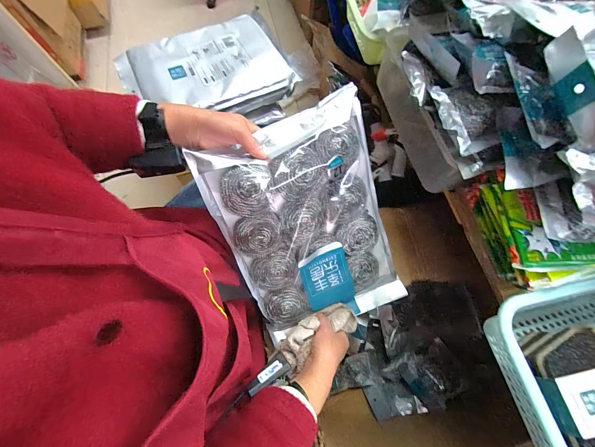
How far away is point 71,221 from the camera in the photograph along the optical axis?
160 millimetres

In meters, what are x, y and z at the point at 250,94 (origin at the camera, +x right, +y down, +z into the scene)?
(-0.114, -0.315, 0.638)

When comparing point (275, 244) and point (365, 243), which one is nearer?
point (275, 244)

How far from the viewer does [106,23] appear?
130.5 centimetres

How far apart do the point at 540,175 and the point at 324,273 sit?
33.6cm

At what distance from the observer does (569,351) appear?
1.047ft

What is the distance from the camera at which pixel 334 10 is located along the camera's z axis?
2.900 feet

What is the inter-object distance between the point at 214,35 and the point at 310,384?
838mm

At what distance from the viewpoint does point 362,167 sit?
0.449 meters

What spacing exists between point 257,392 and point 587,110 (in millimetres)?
508

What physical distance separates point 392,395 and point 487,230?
0.535m

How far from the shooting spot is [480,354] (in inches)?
26.18

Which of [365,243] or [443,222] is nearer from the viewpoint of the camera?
[365,243]

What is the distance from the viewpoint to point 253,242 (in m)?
0.414

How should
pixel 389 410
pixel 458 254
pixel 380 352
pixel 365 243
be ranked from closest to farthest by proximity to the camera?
pixel 365 243
pixel 458 254
pixel 389 410
pixel 380 352

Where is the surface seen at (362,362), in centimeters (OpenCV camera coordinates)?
(18.9, 40.2, 75.3)

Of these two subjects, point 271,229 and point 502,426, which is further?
point 502,426

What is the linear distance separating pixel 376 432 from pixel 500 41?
0.822 m

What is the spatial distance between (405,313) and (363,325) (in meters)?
0.135

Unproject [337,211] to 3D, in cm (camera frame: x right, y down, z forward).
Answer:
(6.9, -2.1, 44.6)

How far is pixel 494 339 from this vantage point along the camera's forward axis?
0.369m

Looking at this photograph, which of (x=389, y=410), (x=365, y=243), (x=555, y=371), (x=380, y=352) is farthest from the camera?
(x=380, y=352)

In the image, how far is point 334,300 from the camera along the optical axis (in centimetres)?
50.1
